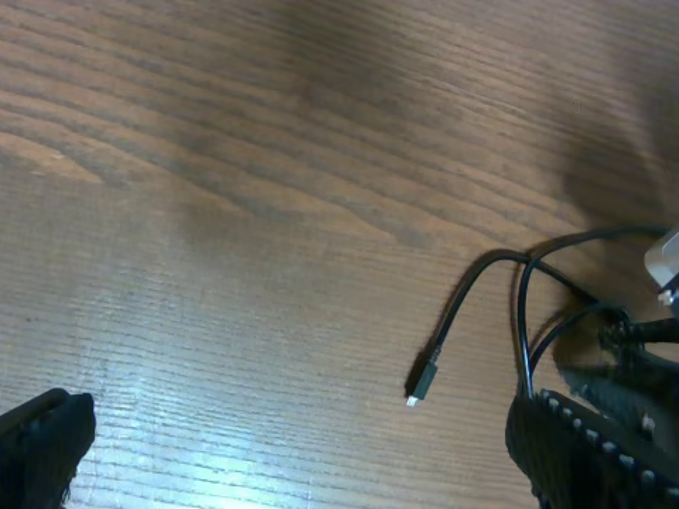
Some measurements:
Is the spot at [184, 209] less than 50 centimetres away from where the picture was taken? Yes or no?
yes
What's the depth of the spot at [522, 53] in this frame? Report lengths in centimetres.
roughly 28.7 centimetres
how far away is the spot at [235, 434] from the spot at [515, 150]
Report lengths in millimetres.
roughly 232 millimetres
